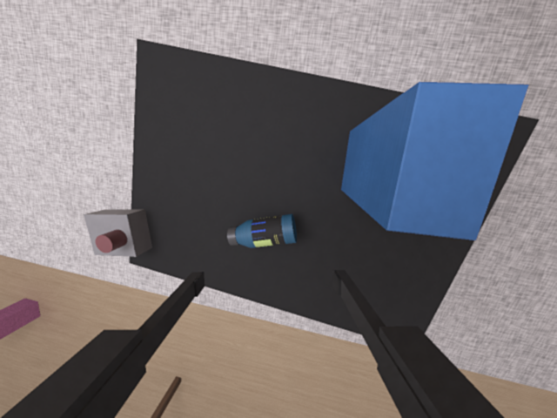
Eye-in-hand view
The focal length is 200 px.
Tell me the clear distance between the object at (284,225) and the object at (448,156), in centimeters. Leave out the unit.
8.0
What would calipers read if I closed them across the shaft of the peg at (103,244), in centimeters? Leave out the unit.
3.0
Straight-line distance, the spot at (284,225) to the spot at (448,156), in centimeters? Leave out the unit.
20.2
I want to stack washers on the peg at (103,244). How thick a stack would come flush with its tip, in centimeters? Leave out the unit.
2.7
